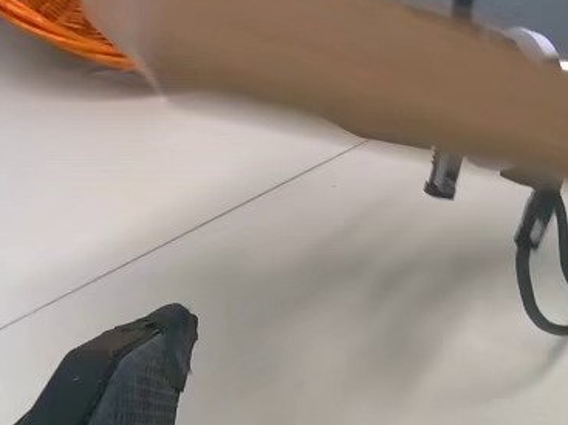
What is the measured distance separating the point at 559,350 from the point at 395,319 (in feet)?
0.301

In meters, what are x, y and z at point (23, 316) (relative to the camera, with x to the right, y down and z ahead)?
(-0.125, 0.051, 0.303)

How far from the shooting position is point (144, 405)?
0.265 ft

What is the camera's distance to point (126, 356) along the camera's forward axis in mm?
77

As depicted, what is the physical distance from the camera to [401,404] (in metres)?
0.278

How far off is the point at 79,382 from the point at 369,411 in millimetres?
222

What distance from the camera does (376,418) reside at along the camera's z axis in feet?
0.884

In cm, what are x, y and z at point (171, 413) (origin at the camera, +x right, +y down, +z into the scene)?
(-1.7, 3.1, 9.3)

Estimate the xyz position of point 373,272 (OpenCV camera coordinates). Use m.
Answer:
(0.053, 0.036, 0.356)

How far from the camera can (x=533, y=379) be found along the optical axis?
0.296 metres

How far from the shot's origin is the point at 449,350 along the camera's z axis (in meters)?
0.309

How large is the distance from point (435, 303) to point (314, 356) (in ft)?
0.278

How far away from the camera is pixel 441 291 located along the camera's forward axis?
1.141 ft

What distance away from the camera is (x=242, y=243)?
364 mm

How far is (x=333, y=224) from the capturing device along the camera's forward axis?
0.394 meters
